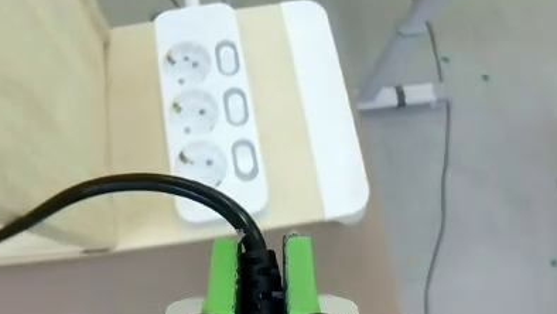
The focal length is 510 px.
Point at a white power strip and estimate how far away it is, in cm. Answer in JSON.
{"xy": [207, 95], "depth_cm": 38.8}
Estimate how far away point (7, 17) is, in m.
0.218
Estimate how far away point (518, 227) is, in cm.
133.5
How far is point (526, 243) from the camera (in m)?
1.320
